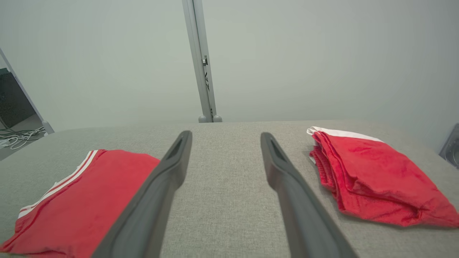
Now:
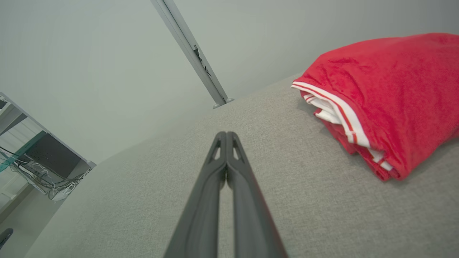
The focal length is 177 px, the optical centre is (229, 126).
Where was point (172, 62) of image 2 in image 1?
[177, 62]
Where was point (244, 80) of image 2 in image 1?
[237, 105]
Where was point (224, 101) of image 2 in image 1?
[212, 116]
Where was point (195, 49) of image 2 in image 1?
[204, 60]
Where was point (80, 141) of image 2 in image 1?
[44, 97]
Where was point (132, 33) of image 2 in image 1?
[150, 19]
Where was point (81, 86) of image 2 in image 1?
[73, 45]
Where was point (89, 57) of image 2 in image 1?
[96, 22]
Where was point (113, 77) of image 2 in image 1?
[112, 50]
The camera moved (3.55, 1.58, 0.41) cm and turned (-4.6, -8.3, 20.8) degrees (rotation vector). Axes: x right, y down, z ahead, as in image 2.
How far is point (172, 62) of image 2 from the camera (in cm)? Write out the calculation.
In image 1: (177, 62)
Lens distortion: small
Corrected for the turn = (177, 62) rotated by (4.6, 8.3, -20.8) degrees = (181, 67)
Shift in x = 181 - 172 = 9 px, too small to triangulate
Depth by eye ~ 71.2 cm
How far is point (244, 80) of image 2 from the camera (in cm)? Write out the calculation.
In image 1: (237, 105)
Lens distortion: small
Corrected for the turn = (237, 105) rotated by (4.6, 8.3, -20.8) degrees = (252, 84)
Shift in x = 252 - 244 = 8 px, too small to triangulate
Depth by eye ~ 74.0 cm
